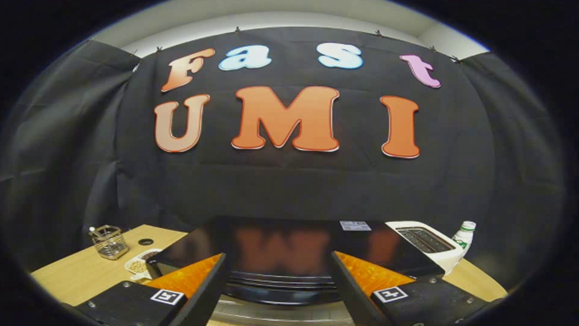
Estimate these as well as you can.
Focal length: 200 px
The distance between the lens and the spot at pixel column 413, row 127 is 0.656 m.
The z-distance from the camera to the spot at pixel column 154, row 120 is 0.762 m.
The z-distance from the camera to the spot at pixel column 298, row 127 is 0.698 m.
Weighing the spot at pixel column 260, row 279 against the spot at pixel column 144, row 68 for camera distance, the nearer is the spot at pixel column 260, row 279.
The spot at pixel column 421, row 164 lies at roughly 0.663 m from the camera.
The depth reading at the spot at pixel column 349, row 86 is 0.674 m.
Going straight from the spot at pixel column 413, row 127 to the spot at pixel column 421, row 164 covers 0.171 m.
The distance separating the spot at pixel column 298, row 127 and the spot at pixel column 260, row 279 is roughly 0.599 m.
